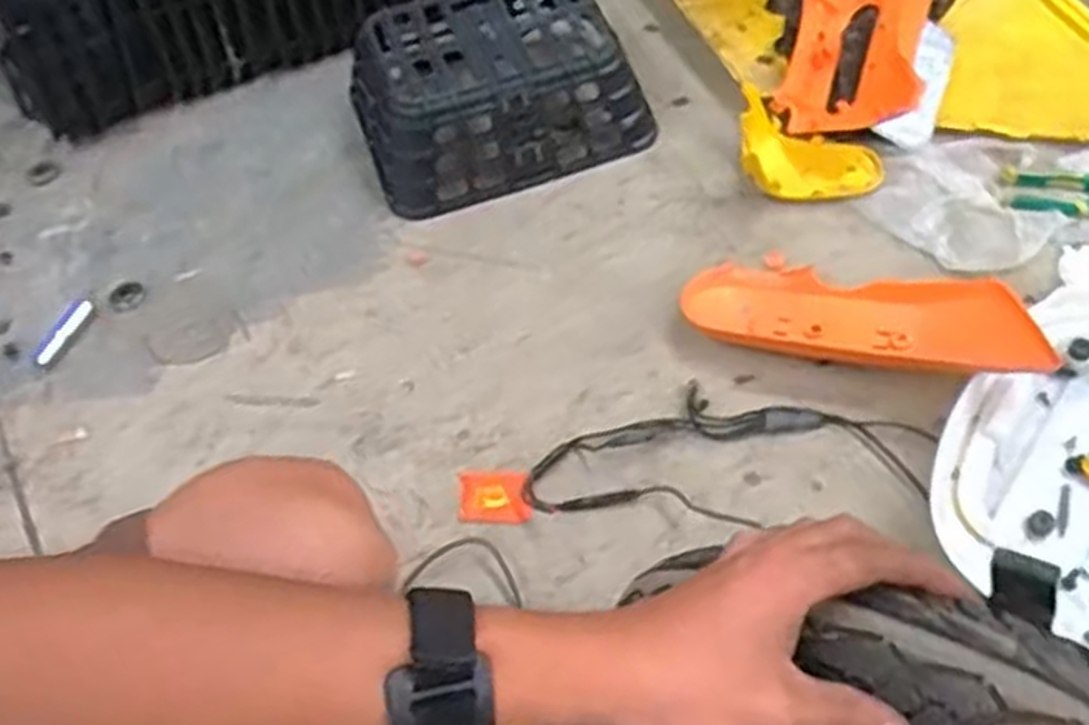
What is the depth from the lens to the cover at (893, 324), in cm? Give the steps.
Opposite edges: (680, 305), (1043, 334)
Actual span parallel to the image plane ≈ 34.5 cm
Span in the image = √((1043 − 680)² + (334 − 305)²) = 364 px
Focal length ≈ 1060 px
Depth = focal length × actual span ÷ span in the image = 1060 × 34.5 ÷ 364 = 100.5 cm
